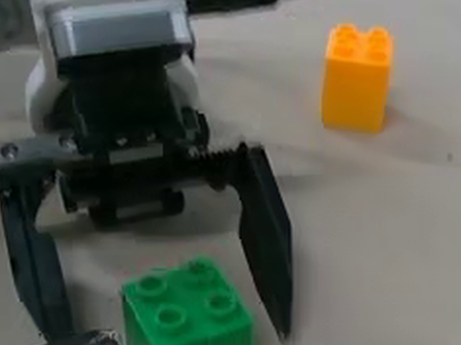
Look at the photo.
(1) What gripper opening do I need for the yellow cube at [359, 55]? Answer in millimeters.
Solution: 29 millimeters, roughly.
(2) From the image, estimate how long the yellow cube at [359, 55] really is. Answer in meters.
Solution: Probably 0.044 meters.
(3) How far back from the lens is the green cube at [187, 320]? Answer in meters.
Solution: I'd estimate 0.215 meters.
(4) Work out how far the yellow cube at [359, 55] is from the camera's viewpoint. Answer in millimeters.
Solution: 347 millimeters.
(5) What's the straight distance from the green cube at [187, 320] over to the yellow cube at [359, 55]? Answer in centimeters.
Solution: I get 18.0 centimeters.
